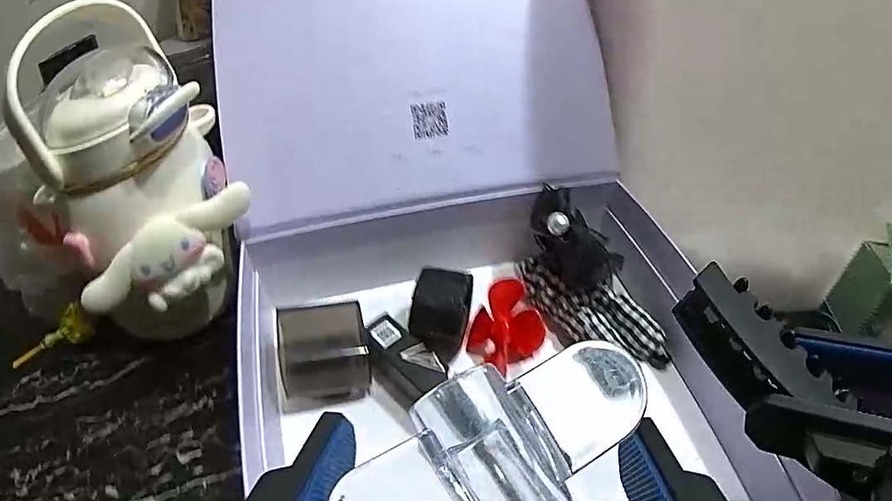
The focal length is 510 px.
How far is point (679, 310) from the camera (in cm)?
15.0
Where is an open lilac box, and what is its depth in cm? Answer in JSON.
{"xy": [254, 358], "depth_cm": 21.7}
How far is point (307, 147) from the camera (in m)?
0.247
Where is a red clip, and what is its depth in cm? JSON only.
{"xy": [506, 329], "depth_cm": 25.4}
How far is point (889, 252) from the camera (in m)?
0.235
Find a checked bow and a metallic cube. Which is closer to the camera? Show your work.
Checked bow: pixel (588, 276), depth ≈ 26.3 cm
Metallic cube: pixel (323, 354), depth ≈ 22.9 cm
Comparison: 22.9 < 26.3
Closer to the camera: metallic cube
